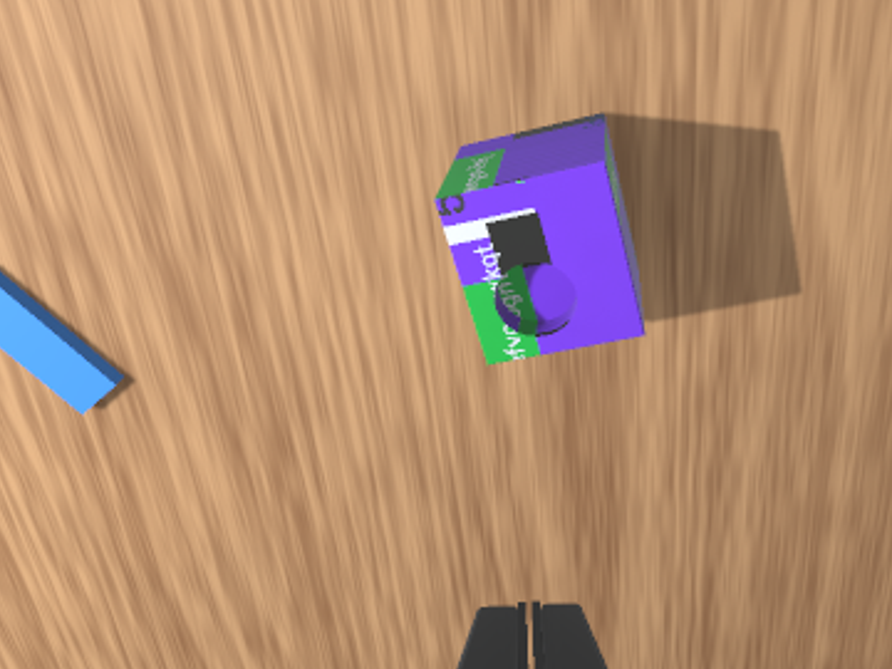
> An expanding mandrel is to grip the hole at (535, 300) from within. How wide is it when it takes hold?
27 mm
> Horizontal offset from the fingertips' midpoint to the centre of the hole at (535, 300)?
14 mm
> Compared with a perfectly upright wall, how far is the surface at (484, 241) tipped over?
90 deg
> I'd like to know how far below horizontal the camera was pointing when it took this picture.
59 deg
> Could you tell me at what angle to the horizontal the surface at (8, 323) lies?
0 deg
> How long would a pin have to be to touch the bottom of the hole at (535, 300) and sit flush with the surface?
11 mm
